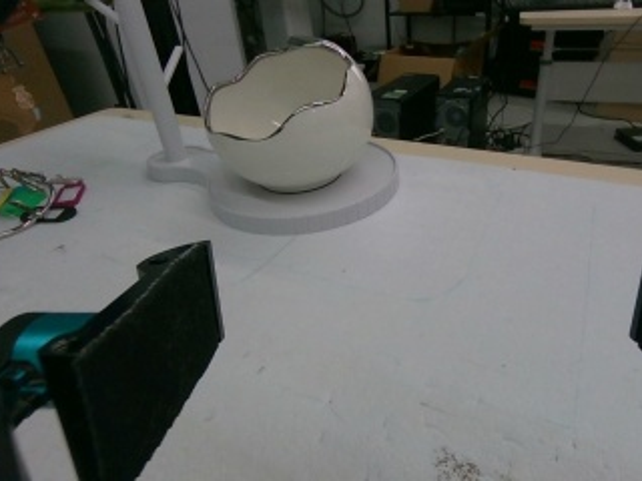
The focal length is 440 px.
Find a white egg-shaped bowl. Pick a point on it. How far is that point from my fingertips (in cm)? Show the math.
Where the fingertips would meet: pixel (413, 265), depth: about 11.2 cm
White egg-shaped bowl: pixel (291, 145), depth: about 30.4 cm
Forward = object depth - fingertip depth = 30.4 - 11.2 = 19.2 cm
Right of the fingertips: about -6.9 cm
Down from the fingertips: about -7.3 cm
Distance = sqrt(forward^2 + right^2 + down^2) = sqrt(19.2^2 + (-6.9)^2 + (-7.3)^2) = 21.7 cm
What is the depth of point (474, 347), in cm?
22.9
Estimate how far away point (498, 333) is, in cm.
23.7
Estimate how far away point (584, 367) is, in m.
0.214
